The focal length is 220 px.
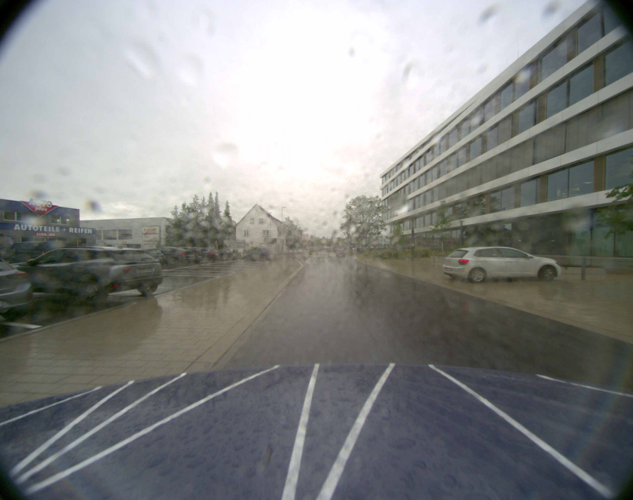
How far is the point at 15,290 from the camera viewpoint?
4.38 metres

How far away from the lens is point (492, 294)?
28.1ft

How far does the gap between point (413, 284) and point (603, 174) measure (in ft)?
76.8

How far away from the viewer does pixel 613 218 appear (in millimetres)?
12014

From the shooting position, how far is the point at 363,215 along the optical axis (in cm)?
5222

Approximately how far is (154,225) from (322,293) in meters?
78.3

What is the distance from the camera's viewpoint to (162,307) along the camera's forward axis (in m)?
6.32

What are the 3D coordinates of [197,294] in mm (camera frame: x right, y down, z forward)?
(-4386, 1548, 8121)

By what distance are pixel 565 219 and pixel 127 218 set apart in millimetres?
93801

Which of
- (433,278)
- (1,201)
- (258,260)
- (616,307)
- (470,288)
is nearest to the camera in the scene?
(616,307)

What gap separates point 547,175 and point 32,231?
67.1 metres

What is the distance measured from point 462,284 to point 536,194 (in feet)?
81.2

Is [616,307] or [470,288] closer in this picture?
[616,307]

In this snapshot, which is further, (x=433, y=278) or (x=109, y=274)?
(x=433, y=278)

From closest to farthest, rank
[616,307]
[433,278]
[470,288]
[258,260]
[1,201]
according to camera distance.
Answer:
[616,307], [470,288], [433,278], [258,260], [1,201]

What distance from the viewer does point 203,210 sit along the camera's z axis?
5359 centimetres

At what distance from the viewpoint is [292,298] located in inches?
306

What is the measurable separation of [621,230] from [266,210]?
5717 centimetres

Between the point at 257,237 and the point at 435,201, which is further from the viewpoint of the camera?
the point at 257,237

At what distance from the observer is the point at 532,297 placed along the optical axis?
8.46 meters

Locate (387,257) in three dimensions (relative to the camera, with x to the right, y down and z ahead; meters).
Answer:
(8.54, 0.56, 27.29)

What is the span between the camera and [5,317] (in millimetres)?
4142

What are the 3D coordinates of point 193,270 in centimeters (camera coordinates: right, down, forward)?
(-874, 130, 1567)
